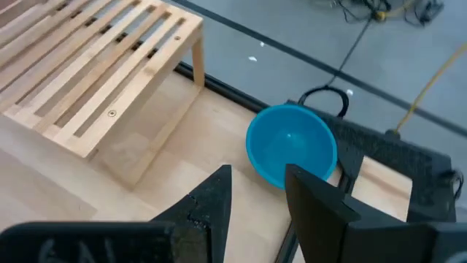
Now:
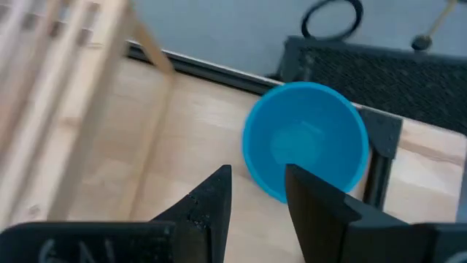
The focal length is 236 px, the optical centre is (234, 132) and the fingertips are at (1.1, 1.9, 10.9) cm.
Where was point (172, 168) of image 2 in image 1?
[184, 150]
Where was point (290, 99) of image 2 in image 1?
[283, 116]
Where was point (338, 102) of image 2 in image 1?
[318, 123]
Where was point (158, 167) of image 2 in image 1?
[172, 148]
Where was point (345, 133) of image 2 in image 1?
[321, 147]
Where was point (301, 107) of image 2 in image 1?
[290, 125]
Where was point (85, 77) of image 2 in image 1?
[167, 51]
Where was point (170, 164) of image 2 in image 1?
[183, 148]
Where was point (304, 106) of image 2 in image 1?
[292, 124]
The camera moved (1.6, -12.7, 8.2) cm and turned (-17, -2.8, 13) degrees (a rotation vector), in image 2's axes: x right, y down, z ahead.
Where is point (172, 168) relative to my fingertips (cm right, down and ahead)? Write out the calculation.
Same point in image 1: (184, 150)
Lens distortion: small
With the camera's turn undone = (184, 150) rotated by (17, 2.8, -13) degrees = (193, 90)
Disparity in y = 90 - 168 = -78 px
Pixels from centre = 90 - 132 = -42 px
Depth = (focal length × move down - pixels from centre × move ahead) / disparity = (236 × (-12.7) - (-42) × 8.2) / (-78) = (-2997.2 - (-344.4)) / (-78) = -2652.8 / (-78) = 34.0 cm
Right of the camera = (x - centre x) × depth / focal length = (172 - 234) × 34.0 / 236 = -8.9 cm
Down from the camera = (y - centre y) × depth / focal length = (168 - 132) × 34.0 / 236 = 5.2 cm
From the fingertips = (right, down, depth) - fingertips = (-8.9, 5.2, 34.0) - (1.1, 1.9, 10.9) = (-10.0, 3.3, 23.1) cm
Would the fingertips close on that exact spot? no
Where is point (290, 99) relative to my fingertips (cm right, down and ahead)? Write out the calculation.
Same point in image 1: (283, 116)
Lens distortion: small
With the camera's turn undone = (283, 116) rotated by (17, 2.8, -13) degrees = (286, 29)
Disparity in y = 29 - 99 = -70 px
Pixels from centre = 29 - 132 = -103 px
Depth = (focal length × move down - pixels from centre × move ahead) / disparity = (236 × (-12.7) - (-103) × 8.2) / (-70) = (-2997.2 - (-844.6)) / (-70) = -2152.6 / (-70) = 30.8 cm
Right of the camera = (x - centre x) × depth / focal length = (290 - 234) × 30.8 / 236 = 7.3 cm
Down from the camera = (y - centre y) × depth / focal length = (99 - 132) × 30.8 / 236 = -4.3 cm
From the fingertips = (right, down, depth) - fingertips = (7.3, -4.3, 30.8) - (1.1, 1.9, 10.9) = (6.2, -6.2, 19.9) cm
Would the fingertips close on that exact spot? no
